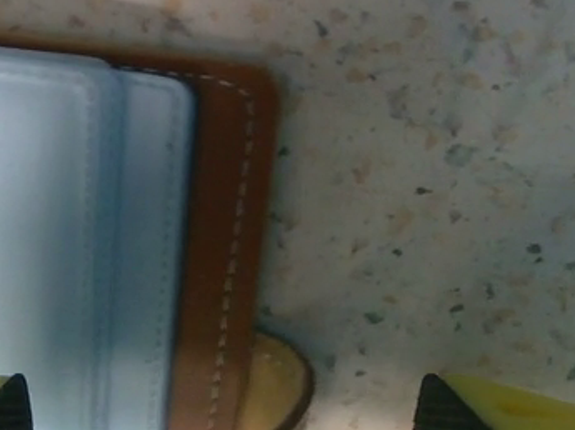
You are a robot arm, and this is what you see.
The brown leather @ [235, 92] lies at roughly 3.6 inches from the camera.
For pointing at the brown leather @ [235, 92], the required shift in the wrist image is up.
